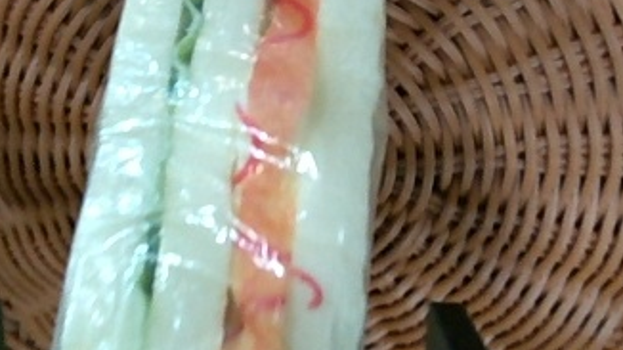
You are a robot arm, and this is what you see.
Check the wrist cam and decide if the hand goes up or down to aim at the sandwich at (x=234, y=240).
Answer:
up
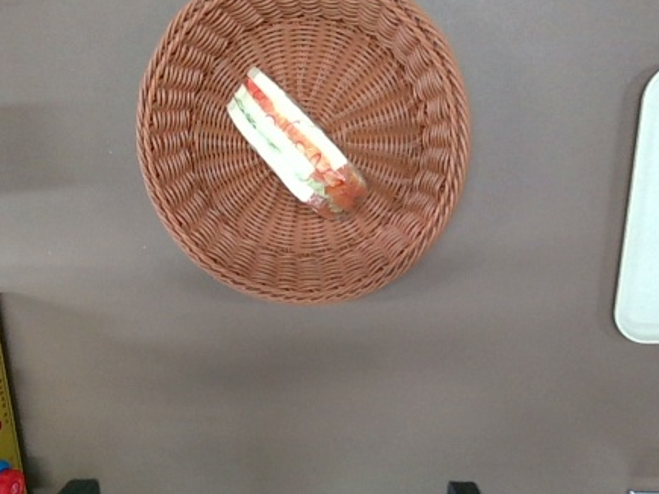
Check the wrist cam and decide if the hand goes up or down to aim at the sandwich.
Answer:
up
